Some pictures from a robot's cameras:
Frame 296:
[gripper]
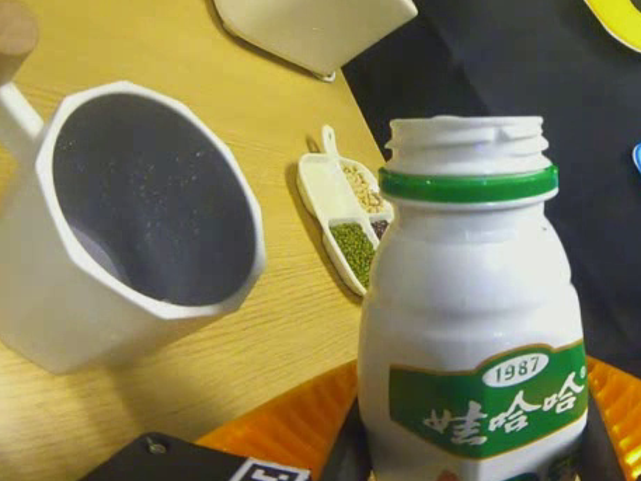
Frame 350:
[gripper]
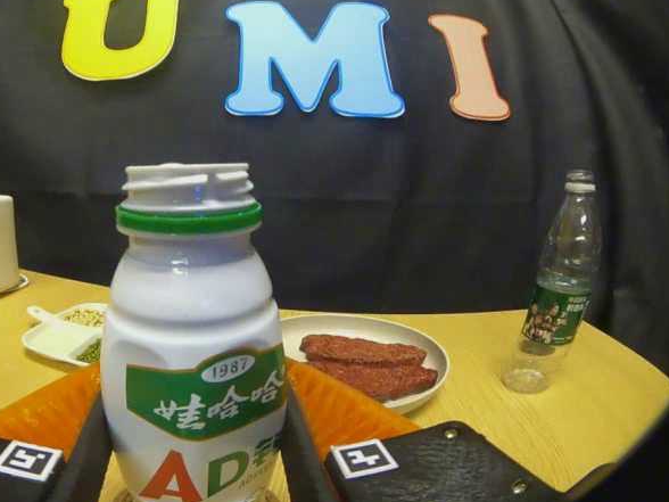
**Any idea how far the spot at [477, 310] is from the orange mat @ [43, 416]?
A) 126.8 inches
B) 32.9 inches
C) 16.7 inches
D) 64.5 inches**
B) 32.9 inches

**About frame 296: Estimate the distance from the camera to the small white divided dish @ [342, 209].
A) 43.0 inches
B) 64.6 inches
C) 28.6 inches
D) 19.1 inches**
D) 19.1 inches

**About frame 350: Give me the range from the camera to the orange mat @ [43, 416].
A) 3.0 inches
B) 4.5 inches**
A) 3.0 inches

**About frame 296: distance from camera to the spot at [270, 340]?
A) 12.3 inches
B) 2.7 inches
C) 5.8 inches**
A) 12.3 inches

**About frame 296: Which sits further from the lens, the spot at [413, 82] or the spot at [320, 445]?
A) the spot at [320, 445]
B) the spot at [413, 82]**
B) the spot at [413, 82]

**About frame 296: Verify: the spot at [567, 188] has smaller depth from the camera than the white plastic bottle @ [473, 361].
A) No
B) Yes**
A) No

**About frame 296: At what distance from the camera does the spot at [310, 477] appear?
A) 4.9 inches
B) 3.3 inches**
B) 3.3 inches

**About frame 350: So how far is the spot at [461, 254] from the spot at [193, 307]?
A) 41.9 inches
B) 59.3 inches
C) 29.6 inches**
C) 29.6 inches

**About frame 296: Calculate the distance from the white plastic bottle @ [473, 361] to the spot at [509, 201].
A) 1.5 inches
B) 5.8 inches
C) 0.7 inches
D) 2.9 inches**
A) 1.5 inches

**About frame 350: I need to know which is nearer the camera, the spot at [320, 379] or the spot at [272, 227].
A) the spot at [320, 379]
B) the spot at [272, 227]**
A) the spot at [320, 379]

